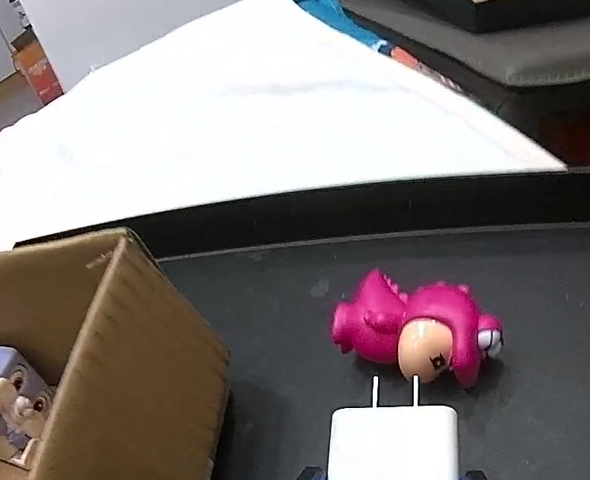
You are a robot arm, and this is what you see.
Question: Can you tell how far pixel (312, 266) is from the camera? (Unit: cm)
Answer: 29.9 cm

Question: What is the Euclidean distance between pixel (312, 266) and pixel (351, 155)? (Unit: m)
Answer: 0.104 m

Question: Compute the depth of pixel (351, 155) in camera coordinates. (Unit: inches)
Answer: 14.7 in

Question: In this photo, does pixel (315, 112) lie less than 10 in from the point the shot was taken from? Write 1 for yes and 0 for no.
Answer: 0

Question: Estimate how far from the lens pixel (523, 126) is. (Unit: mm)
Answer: 460 mm

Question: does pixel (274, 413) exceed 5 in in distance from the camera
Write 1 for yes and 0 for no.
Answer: 1

